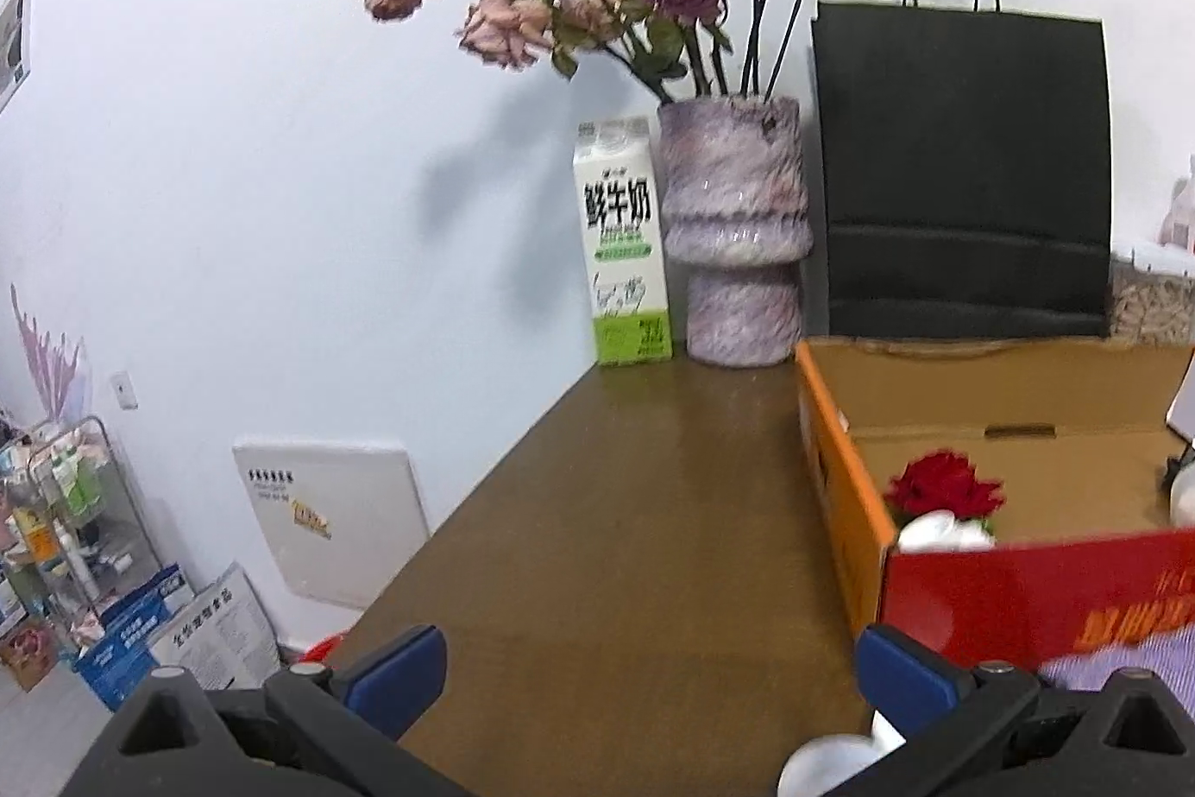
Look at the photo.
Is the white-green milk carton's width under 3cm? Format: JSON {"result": false}
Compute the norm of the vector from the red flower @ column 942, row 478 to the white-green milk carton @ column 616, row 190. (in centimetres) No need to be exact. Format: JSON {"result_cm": 39}
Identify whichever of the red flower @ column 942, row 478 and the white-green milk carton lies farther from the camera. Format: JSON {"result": "white-green milk carton"}
